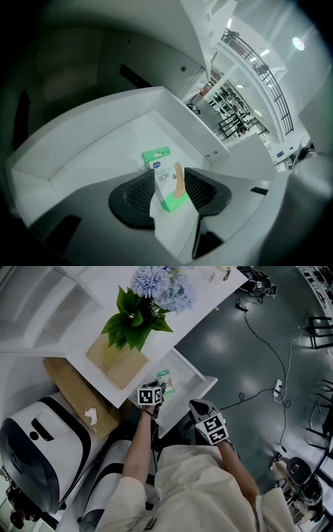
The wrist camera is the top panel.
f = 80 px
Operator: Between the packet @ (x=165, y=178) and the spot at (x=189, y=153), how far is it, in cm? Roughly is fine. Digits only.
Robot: 12
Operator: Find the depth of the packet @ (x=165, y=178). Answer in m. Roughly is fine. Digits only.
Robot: 0.14
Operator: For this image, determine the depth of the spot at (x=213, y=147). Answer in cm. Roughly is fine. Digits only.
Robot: 22
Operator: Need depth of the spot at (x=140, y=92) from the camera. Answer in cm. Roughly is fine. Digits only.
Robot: 15
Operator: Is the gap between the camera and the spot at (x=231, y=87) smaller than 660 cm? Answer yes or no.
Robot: Yes
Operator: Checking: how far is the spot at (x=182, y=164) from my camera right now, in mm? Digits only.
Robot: 208
